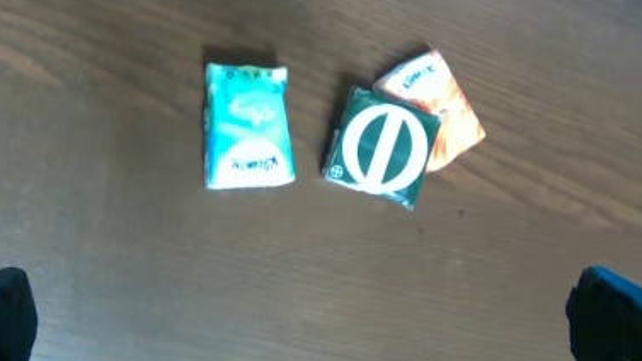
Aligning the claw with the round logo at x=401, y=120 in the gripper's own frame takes 6.7 cm right and 9.5 cm down.
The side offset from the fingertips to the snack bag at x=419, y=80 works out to 8.6 cm right.
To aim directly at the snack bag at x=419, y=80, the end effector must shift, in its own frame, down.
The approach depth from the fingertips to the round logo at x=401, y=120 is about 24.8 cm.
